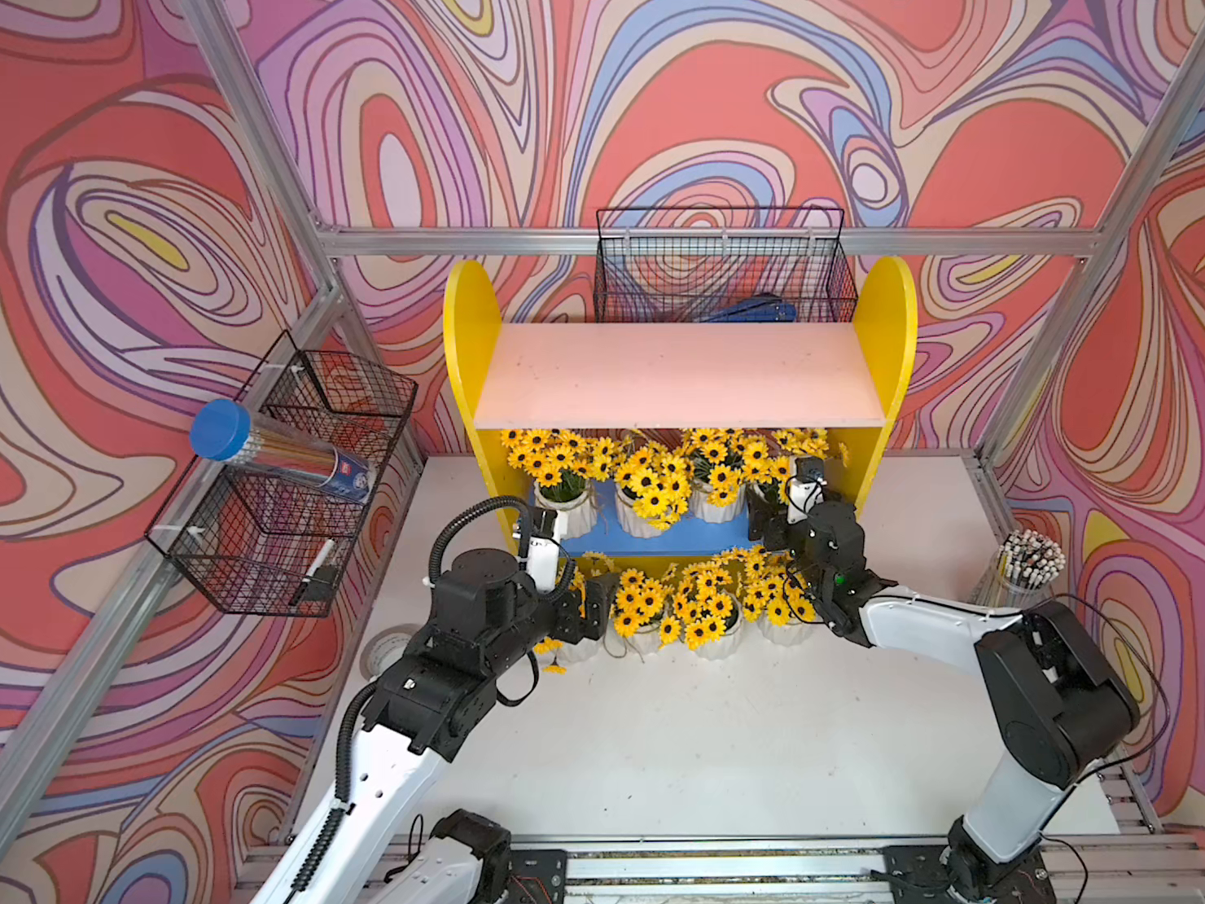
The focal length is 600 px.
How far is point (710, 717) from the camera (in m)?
0.893
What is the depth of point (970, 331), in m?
1.059
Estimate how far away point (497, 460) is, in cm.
82.8
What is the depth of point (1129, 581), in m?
0.871
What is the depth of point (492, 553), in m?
0.547
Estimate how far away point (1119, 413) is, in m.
0.893
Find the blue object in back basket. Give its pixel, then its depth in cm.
(765, 309), 90.3 cm
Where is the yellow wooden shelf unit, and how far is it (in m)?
(616, 440), 0.904 m
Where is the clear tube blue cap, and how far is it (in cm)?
(223, 431), 64.0 cm
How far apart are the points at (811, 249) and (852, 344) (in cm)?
20.5
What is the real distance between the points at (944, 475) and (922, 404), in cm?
15.7
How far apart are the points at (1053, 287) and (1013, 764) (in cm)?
82.7
